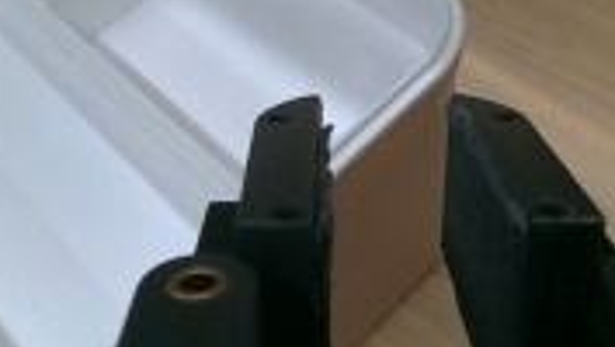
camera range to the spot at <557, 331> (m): 0.077
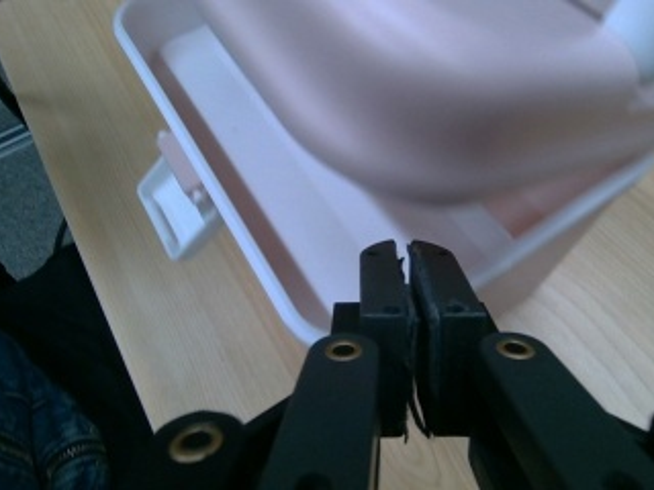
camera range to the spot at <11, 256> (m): 1.164
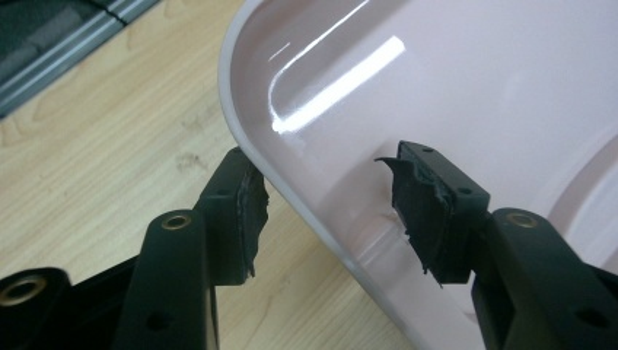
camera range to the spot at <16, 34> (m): 0.973
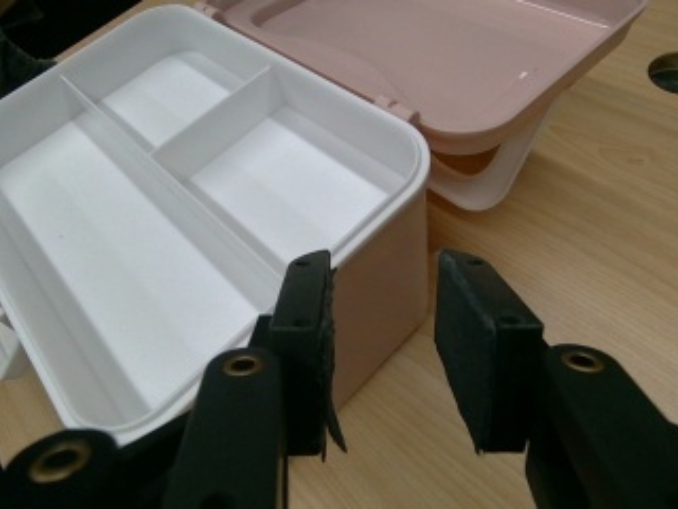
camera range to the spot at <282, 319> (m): 0.076
